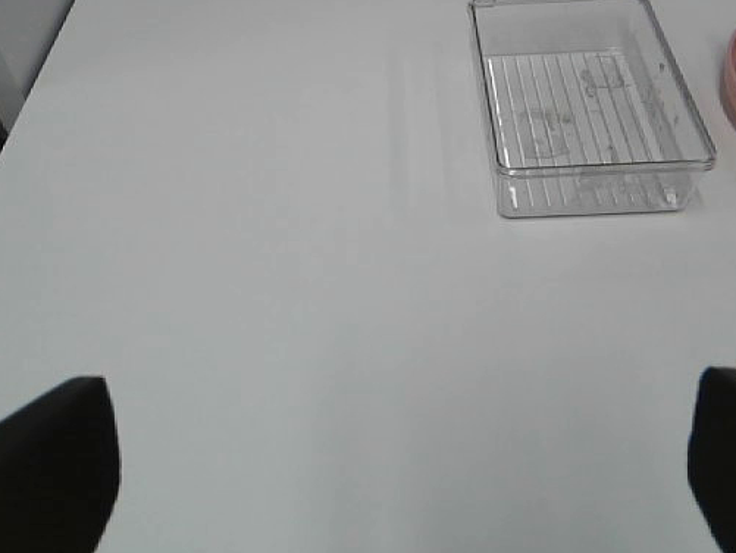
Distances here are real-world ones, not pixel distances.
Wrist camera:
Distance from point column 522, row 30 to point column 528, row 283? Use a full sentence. The distance of point column 528, row 283 from point column 522, row 30 is about 23.4 centimetres.
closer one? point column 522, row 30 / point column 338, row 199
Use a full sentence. Point column 522, row 30 and point column 338, row 199 differ in depth, and the closer of them is point column 338, row 199.
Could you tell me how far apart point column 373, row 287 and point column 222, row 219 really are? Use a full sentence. The actual distance between point column 373, row 287 and point column 222, row 219 is close to 11.4 centimetres.
